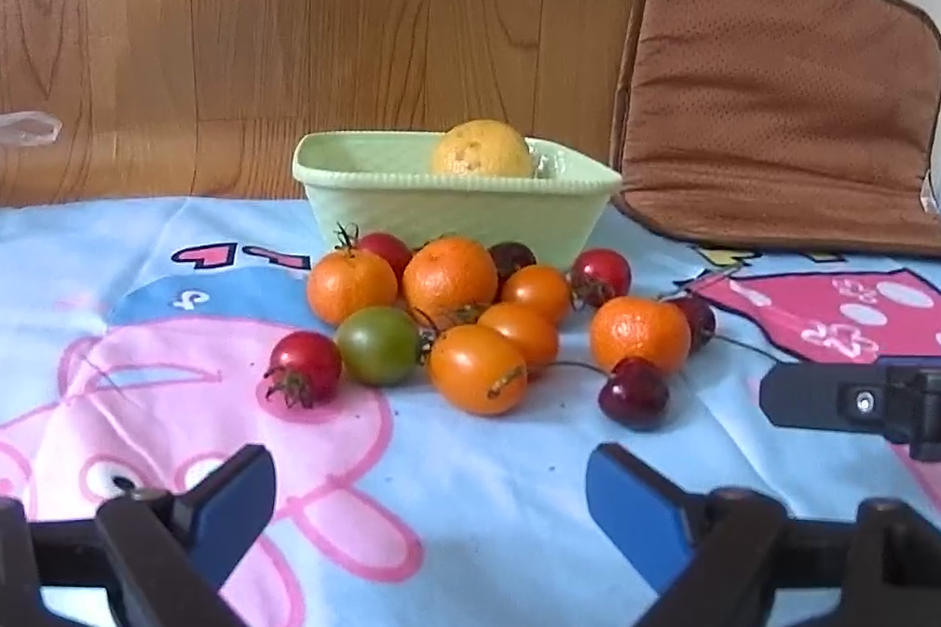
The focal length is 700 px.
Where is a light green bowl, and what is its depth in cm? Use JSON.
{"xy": [364, 178], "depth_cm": 31.3}
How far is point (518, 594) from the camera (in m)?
0.165
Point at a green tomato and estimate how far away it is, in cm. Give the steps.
Location: (375, 338)
Edges: (337, 347), (418, 347)
Span in the image = 418 - 337 = 81 px
Actual span ≈ 2.9 cm
Depth = focal length × actual span / span in the image = 700 × 2.9 / 81 = 25.1 cm
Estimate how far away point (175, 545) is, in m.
0.083
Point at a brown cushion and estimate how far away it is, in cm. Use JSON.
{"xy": [778, 99], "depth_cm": 53.6}
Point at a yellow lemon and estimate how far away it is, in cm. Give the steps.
Location: (478, 149)
Edges: (436, 146), (528, 149)
Span in the image = √((528 - 436)² + (149 - 146)²) = 92 px
Actual span ≈ 5.9 cm
Depth = focal length × actual span / span in the image = 700 × 5.9 / 92 = 44.9 cm
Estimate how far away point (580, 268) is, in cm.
32.2
